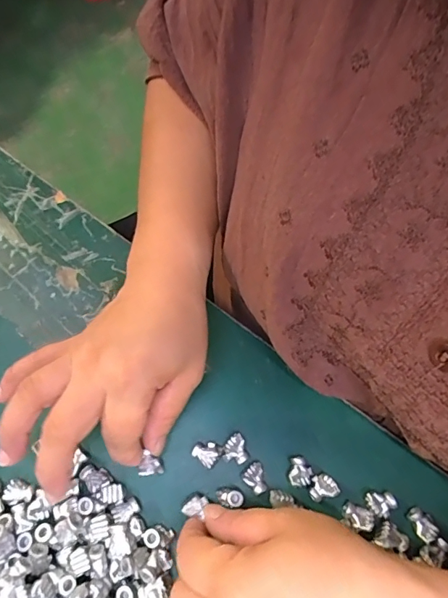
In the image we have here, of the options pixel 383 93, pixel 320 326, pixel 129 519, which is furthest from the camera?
pixel 129 519

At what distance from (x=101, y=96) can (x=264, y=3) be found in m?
1.34

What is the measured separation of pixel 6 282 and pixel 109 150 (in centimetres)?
103.5

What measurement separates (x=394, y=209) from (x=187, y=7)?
21.1cm

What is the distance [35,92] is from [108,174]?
375 mm

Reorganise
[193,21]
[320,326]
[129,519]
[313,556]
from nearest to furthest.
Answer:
[313,556] < [320,326] < [129,519] < [193,21]

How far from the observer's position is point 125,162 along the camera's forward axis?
124.7cm

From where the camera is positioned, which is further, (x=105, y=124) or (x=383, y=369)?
(x=105, y=124)

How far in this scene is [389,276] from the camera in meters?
0.19

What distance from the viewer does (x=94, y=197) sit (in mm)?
1212

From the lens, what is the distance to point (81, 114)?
134.8cm

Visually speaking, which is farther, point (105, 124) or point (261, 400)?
point (105, 124)

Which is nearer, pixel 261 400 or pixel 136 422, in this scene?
pixel 136 422

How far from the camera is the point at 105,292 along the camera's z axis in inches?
12.04

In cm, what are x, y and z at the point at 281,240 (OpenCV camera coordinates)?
(2.7, -2.8, 20.5)

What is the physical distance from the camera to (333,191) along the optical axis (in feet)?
0.61

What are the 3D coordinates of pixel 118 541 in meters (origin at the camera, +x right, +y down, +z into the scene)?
(-0.060, 0.137, 0.243)

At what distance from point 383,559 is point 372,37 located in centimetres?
22.1

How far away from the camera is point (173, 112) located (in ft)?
1.04

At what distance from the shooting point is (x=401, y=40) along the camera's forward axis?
16.1 cm

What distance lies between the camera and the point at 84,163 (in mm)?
1214

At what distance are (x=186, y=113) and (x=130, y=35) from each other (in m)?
1.36

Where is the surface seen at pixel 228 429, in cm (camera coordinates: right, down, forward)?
(0.3, 8.6, 28.3)
